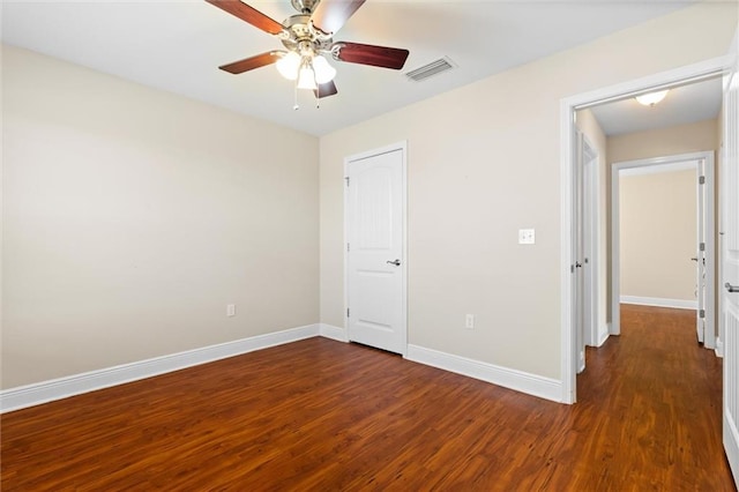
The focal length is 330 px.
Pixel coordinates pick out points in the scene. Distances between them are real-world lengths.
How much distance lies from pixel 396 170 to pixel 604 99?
184 centimetres

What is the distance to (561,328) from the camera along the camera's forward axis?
2.45m

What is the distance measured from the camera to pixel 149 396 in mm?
2561

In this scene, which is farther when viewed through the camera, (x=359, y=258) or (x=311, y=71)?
(x=359, y=258)

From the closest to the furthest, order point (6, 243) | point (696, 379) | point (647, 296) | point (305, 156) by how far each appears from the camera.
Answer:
point (6, 243)
point (696, 379)
point (305, 156)
point (647, 296)

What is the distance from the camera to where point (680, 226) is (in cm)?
597

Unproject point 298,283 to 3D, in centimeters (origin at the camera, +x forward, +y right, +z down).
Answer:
(418, -89, 47)

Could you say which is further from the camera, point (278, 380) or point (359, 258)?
point (359, 258)

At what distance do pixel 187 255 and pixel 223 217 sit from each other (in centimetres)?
52

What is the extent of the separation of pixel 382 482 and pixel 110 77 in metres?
3.56

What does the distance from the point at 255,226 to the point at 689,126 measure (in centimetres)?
517

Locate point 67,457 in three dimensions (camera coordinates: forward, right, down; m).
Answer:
(1.81, -1.63, 1.15)

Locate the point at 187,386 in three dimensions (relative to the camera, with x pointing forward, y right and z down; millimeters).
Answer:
(2758, -1499, 1157)

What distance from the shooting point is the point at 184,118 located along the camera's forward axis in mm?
3205

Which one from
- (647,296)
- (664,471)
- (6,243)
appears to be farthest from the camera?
(647,296)

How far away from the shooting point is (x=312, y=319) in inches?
170

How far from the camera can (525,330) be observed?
2.64 metres

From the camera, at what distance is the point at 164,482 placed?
1.61 m

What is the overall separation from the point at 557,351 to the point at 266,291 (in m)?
2.93

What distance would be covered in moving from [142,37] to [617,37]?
320 cm

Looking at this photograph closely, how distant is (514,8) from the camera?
1991 millimetres

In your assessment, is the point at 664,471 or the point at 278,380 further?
the point at 278,380

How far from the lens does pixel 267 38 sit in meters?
2.29
